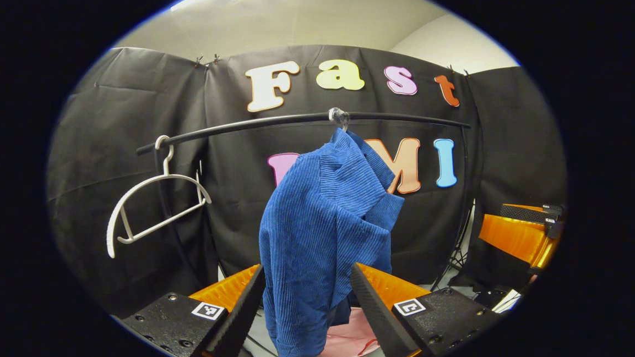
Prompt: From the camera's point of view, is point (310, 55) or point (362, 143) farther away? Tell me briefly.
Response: Point (310, 55), by depth.

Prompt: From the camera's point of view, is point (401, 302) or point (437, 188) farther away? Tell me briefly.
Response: Point (437, 188), by depth.

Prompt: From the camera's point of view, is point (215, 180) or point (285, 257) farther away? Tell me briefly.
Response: Point (215, 180), by depth.

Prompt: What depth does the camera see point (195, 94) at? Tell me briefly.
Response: Its depth is about 0.693 meters.

